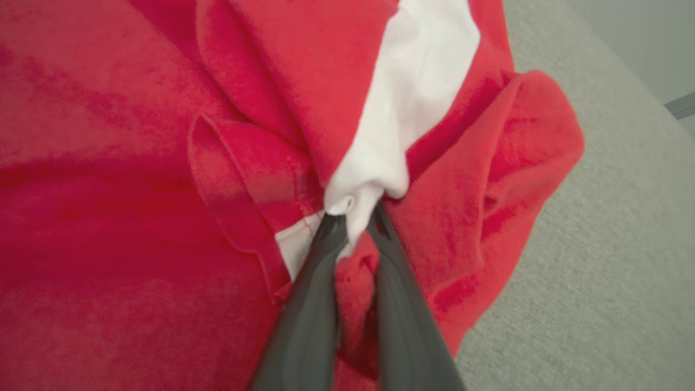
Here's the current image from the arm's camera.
Pixel <595, 365> appears at a camera distance of 10.0 centimetres.
Of pixel <478, 338> and pixel <531, 31>, the one in front from the camera's view is pixel <478, 338>.
Looking through the camera, pixel <559, 20> is about 14.7 centimetres away.
By my estimate, pixel <592, 330> is 10.2 centimetres from the camera.
